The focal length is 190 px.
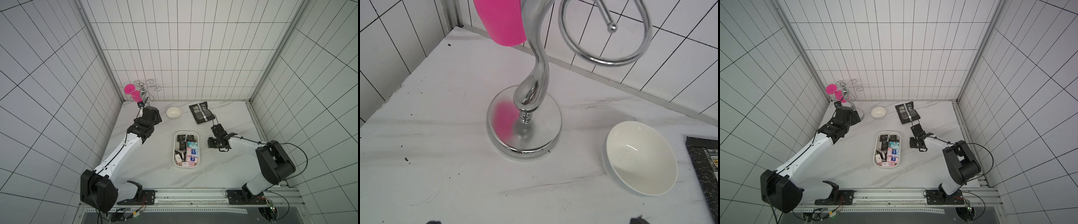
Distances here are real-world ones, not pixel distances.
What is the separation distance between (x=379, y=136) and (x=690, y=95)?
25.74 inches

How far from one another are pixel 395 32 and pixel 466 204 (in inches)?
13.33

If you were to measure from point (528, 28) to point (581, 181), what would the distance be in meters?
0.256

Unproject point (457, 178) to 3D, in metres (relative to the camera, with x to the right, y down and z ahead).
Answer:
(-0.134, 0.103, 0.310)

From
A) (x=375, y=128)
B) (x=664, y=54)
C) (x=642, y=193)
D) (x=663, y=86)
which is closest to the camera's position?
(x=642, y=193)

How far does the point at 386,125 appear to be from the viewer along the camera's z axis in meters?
0.333

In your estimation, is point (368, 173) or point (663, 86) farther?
point (663, 86)

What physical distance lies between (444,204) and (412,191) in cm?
5.4

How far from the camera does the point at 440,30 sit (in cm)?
49.4

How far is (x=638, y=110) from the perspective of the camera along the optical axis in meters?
0.449

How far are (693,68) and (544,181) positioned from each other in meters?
0.384

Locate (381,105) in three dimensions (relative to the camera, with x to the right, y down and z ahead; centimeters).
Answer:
(-32.6, -1.2, 38.6)

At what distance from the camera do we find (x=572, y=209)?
318 mm

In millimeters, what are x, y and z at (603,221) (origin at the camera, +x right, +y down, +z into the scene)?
(105, 168, 317)

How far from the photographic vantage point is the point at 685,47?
40.2 centimetres

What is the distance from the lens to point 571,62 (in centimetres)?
50.8

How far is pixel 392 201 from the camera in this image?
0.912 ft

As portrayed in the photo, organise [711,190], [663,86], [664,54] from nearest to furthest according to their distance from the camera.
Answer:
1. [711,190]
2. [664,54]
3. [663,86]

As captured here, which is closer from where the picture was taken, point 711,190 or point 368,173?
point 368,173

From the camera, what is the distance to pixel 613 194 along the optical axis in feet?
1.124

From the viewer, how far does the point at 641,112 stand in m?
0.447

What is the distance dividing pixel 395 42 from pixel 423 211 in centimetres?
31.1

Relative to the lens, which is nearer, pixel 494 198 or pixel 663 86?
pixel 494 198
